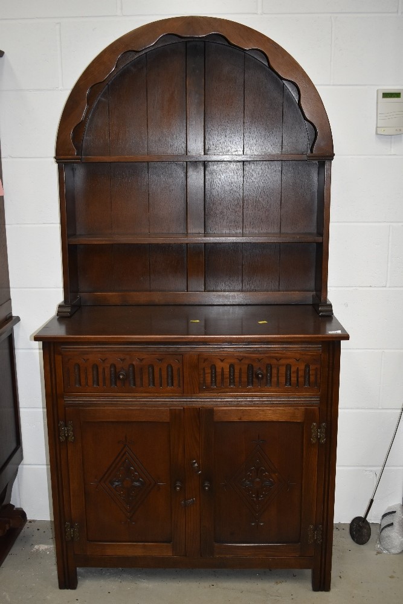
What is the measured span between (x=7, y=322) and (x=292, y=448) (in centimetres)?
129

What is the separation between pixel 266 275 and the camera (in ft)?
7.90

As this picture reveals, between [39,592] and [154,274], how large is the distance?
135 centimetres

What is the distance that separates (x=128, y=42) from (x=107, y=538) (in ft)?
6.22

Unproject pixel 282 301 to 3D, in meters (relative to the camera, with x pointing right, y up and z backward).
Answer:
(0.34, 0.00, -2.38)

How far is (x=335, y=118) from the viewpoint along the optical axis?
230 cm

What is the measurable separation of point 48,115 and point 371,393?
6.05ft

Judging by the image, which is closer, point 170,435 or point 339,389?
point 170,435

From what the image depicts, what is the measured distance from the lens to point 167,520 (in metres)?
2.14

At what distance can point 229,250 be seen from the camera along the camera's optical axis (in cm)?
240

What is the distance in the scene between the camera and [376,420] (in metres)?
2.54

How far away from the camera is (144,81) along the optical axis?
2273 mm

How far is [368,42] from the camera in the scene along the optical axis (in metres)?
2.25

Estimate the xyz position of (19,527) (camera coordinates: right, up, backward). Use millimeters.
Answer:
(-819, -1013, -2516)

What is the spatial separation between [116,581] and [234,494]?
0.63 m

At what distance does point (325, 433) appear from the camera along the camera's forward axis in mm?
2049

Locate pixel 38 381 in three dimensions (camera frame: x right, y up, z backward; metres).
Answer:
(-0.74, -0.36, -2.54)

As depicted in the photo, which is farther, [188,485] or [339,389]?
[339,389]

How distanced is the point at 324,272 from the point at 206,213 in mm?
549

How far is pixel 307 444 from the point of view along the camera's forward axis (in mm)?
2059
